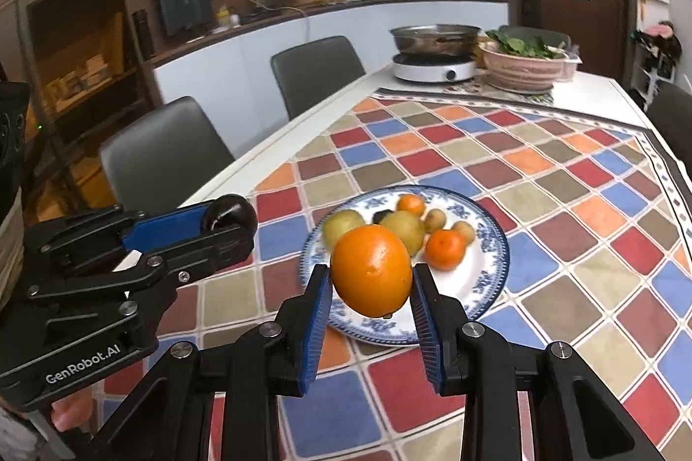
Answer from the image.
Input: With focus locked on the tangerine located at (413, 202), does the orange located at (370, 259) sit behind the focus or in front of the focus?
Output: In front of the focus.
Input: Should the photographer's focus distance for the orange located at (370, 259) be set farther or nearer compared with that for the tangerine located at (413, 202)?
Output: Nearer.
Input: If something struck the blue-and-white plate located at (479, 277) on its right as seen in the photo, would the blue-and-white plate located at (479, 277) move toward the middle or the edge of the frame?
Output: The middle.
